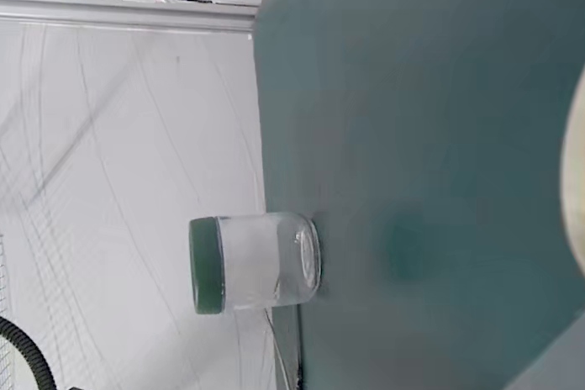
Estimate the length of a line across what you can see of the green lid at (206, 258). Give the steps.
Physical size ≈ 8.1 cm
Edge pixels: (204, 217), (210, 313)
Size in the image = √((210 − 204)² + (313 − 217)²) = 96 px
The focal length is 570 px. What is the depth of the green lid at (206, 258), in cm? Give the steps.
Depth = focal length × physical size ÷ size in the image = 570 × 8.1 ÷ 96 = 48.1 cm
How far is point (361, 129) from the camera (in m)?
0.400
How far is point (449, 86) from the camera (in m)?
0.280
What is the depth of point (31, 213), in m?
0.745
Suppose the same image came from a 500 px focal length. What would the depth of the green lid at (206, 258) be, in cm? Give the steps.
Depth = focal length × physical size ÷ size in the image = 500 × 8.1 ÷ 96 = 42.2 cm
